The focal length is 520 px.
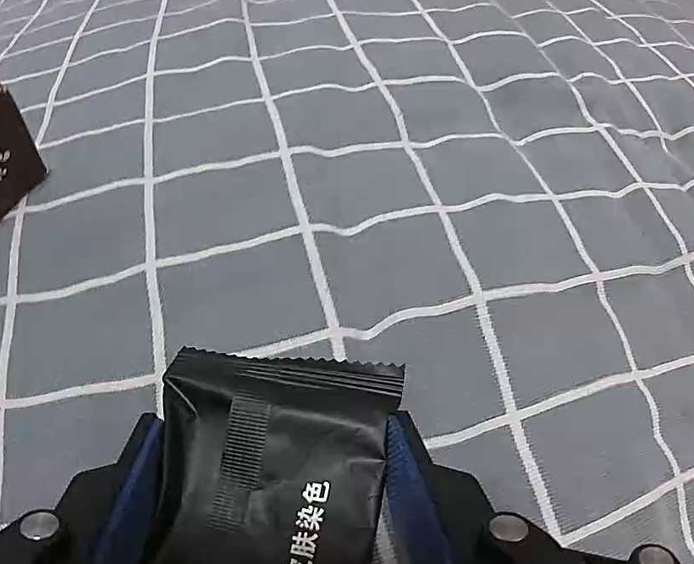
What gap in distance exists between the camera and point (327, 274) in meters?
0.155

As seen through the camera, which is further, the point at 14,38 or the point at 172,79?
the point at 14,38

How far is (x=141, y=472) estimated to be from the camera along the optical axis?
0.090 m

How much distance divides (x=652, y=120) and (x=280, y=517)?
9.70 inches

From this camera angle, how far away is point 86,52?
233 millimetres

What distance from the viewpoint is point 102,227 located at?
160 millimetres

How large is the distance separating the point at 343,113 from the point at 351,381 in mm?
119

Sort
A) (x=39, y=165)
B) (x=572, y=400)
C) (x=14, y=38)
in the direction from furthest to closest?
(x=14, y=38)
(x=39, y=165)
(x=572, y=400)

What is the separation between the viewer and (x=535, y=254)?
6.62 inches

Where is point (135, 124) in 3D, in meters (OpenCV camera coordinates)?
(-0.084, -0.064, 0.192)

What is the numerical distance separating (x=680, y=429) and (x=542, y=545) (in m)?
0.096

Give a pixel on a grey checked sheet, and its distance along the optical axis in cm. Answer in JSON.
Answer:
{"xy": [436, 171], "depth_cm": 18.6}

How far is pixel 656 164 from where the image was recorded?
0.205m

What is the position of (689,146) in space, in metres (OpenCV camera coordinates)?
(0.175, -0.068, 0.216)

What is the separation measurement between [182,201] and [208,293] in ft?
0.131

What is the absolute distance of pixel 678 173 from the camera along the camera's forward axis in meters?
0.204

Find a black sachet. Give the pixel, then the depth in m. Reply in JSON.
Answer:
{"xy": [259, 561], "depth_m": 0.098}

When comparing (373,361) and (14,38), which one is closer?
(373,361)

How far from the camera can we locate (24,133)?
0.502ft
